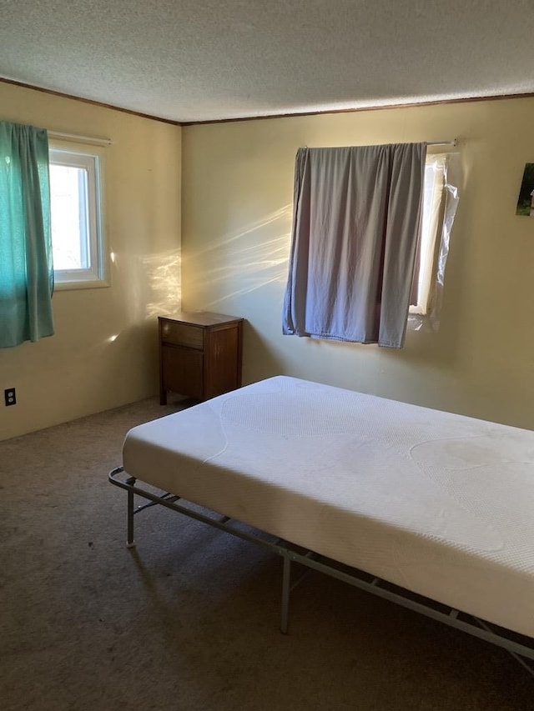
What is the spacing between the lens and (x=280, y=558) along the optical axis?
2.23m

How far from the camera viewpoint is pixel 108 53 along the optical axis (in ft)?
7.77

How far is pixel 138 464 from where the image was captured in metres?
2.10

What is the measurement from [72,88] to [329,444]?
2.64 m

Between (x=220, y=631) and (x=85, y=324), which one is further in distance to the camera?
(x=85, y=324)

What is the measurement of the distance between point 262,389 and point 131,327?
170cm

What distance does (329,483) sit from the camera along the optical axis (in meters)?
1.77

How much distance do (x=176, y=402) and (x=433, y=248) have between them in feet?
7.50

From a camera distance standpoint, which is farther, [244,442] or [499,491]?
[244,442]

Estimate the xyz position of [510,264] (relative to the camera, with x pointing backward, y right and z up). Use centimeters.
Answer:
(-301, 144, 54)

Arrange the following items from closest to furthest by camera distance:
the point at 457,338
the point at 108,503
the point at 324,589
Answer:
the point at 324,589 < the point at 108,503 < the point at 457,338

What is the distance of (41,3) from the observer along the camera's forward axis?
72.2 inches

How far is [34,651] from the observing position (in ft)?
5.60

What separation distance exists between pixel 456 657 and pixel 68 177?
11.5 feet

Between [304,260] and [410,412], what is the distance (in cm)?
152

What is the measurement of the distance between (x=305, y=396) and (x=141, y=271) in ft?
6.59

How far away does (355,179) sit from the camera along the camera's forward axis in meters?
3.30

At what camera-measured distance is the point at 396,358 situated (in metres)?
3.45

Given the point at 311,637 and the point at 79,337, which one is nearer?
the point at 311,637

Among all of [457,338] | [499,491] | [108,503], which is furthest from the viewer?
[457,338]

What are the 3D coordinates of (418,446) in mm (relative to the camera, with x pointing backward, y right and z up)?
(-2094, 622, -374)

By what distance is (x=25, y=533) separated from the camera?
2350 millimetres

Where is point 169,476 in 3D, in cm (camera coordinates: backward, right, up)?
(-199, -38, -47)
